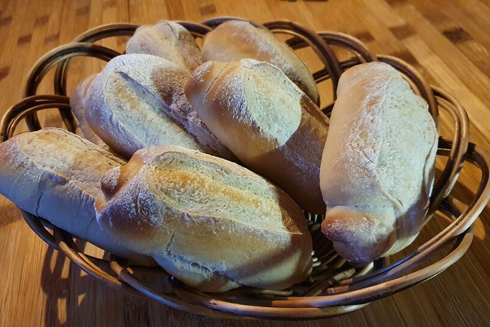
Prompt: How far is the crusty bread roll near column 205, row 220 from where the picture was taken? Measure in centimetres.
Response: 30.6 centimetres from the camera.

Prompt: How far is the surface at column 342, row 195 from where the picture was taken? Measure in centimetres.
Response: 30.7 centimetres from the camera.

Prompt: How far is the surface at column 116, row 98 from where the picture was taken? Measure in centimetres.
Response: 38.1 centimetres from the camera.

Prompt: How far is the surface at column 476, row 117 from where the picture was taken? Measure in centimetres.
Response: 42.8 centimetres from the camera.

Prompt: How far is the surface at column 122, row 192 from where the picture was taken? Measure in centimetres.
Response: 30.7 centimetres from the camera.

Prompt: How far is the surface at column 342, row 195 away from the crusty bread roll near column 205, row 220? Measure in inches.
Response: Roughly 3.4 inches in a straight line.

